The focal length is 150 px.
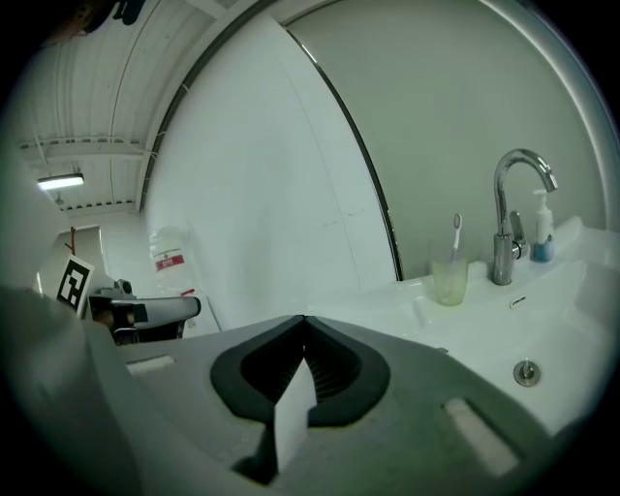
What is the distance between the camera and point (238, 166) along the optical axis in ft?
1.652

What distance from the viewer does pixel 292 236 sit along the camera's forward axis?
1.461ft

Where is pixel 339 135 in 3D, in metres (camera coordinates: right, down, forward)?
(0.078, -0.288, 0.319)

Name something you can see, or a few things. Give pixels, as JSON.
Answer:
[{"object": "faucet", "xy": [503, 260]}, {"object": "soap bottle", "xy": [542, 232]}, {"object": "toothbrush", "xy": [458, 227]}, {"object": "cup", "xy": [449, 281]}]

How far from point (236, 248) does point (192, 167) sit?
2.154 feet

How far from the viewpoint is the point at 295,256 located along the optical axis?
453 mm

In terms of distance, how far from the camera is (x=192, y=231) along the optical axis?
0.804 metres

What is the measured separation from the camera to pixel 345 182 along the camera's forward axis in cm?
34.1

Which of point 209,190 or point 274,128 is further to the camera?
point 209,190

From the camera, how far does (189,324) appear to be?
0.743 meters

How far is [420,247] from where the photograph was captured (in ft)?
1.296

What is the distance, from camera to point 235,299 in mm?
685

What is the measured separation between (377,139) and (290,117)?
288 millimetres

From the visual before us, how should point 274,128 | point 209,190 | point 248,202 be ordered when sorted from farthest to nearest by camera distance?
1. point 209,190
2. point 248,202
3. point 274,128

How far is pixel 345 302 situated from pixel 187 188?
1114 mm

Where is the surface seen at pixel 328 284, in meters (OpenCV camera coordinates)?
(0.057, 0.110, 0.417)

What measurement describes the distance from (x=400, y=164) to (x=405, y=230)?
209mm

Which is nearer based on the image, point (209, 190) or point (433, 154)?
point (433, 154)
